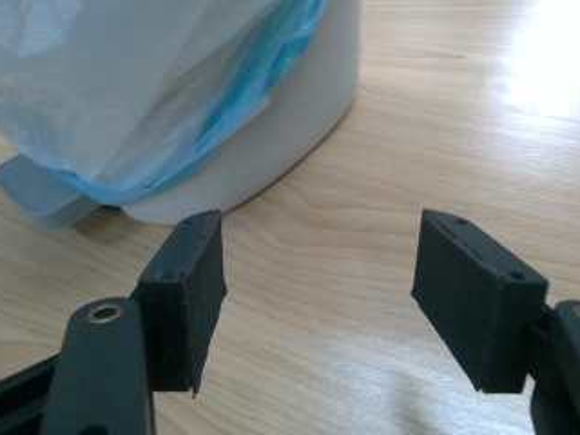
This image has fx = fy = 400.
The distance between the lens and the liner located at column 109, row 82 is 12 cm.
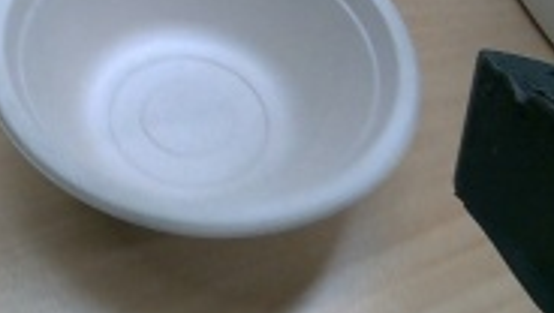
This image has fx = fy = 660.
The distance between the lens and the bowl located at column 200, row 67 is 25 cm.
